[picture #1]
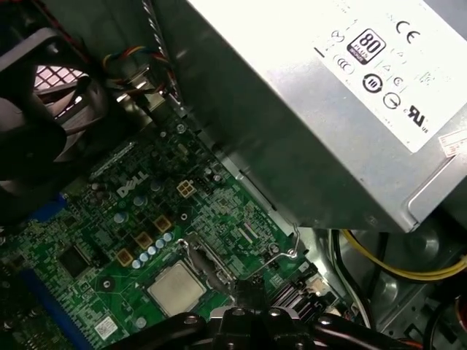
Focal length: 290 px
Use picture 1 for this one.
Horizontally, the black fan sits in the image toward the left.
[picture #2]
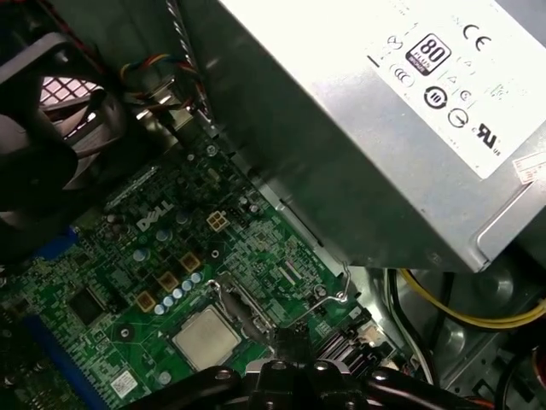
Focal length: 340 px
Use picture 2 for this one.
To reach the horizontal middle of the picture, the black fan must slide right.
